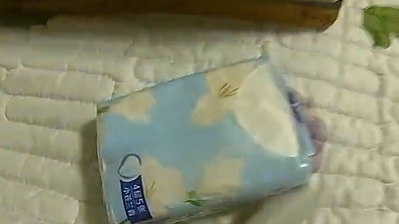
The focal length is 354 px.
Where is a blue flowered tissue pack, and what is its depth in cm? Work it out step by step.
Position in the image: (203, 147)
Endpoints: (100, 174), (299, 115)
Span in the image = sqrt((299 - 100)^2 + (174 - 115)^2) = 208 px
True span: about 7.1 cm
Distance = focal length * true span / span in the image = 354 * 7.1 / 208 = 12.1 cm
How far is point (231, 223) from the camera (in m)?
0.12
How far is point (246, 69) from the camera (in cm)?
12.5
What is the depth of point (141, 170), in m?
0.12
